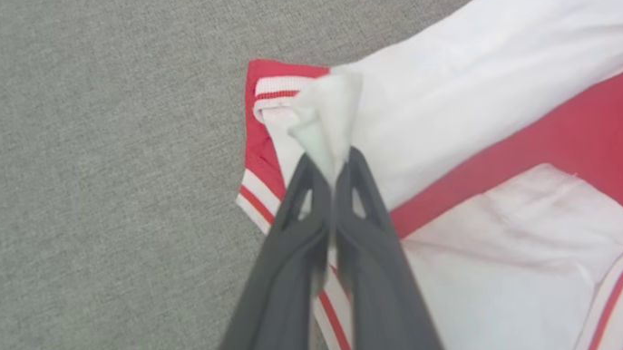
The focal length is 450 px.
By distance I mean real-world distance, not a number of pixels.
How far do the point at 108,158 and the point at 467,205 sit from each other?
0.561 feet

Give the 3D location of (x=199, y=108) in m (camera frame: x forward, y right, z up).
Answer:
(0.225, -0.056, 0.034)

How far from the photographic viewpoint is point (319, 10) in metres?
0.238

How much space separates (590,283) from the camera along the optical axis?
0.181 meters

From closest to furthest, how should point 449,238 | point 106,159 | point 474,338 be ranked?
point 474,338
point 449,238
point 106,159

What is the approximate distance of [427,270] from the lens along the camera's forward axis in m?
0.183

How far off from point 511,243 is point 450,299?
0.038m

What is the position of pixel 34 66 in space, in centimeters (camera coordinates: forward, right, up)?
(24.2, -14.9, 5.9)

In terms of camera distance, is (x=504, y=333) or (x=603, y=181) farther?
(x=603, y=181)

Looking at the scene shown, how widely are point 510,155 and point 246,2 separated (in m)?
0.164

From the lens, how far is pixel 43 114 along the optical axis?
231 mm

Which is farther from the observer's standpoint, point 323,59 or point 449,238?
point 323,59

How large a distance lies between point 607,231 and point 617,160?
41 millimetres

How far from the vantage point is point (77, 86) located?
235mm

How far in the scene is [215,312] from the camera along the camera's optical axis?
198mm

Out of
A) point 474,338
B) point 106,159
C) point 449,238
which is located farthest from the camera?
point 106,159

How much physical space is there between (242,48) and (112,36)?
7.3 cm

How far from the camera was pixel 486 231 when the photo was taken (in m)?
0.189

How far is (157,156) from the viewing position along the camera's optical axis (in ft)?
0.719

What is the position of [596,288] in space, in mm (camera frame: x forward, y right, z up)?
(181, 121, -49)

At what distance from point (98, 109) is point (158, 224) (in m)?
0.071

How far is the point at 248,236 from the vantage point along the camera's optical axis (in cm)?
20.5
